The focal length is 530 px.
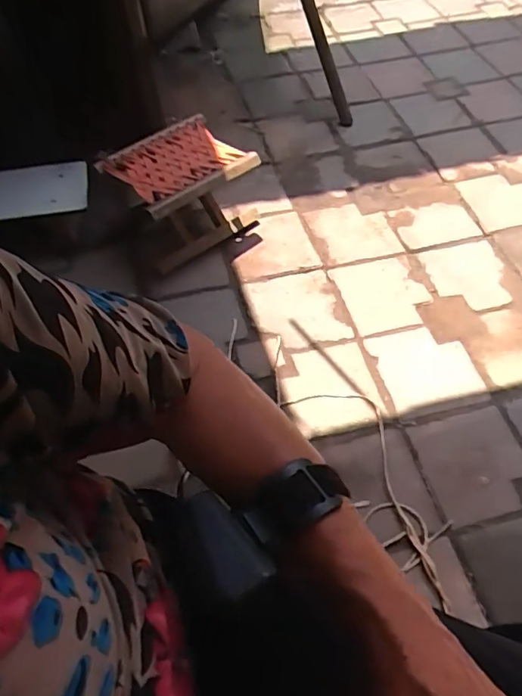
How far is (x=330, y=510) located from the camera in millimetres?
294

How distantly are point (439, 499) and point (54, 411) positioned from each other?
812 millimetres

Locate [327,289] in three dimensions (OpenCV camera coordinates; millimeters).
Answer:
(147, -130, 1178)

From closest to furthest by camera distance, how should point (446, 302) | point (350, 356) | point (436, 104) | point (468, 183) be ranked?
point (350, 356) → point (446, 302) → point (468, 183) → point (436, 104)

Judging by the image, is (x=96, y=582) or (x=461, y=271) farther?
(x=461, y=271)

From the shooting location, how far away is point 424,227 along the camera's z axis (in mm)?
1324

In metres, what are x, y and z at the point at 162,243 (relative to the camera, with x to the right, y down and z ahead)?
(-0.228, -0.241, 1.229)

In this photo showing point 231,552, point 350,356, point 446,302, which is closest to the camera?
point 231,552

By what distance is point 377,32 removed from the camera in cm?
190.2

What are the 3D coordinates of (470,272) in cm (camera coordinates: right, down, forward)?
(47.8, -17.1, 121.0)

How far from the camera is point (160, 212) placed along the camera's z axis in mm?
1051

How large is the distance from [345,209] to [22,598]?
1.242 metres

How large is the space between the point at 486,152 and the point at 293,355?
37.33 inches

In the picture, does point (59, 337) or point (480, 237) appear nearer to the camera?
point (59, 337)

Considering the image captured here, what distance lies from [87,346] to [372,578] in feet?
0.604

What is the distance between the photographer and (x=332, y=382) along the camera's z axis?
1036 mm

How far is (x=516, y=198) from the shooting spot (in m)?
1.360

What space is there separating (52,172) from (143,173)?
0.270 m

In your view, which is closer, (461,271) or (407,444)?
(407,444)

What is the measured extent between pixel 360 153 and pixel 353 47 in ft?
1.760

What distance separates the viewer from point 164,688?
0.284m

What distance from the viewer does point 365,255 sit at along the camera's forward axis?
1.239 m

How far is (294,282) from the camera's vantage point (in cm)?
118.2
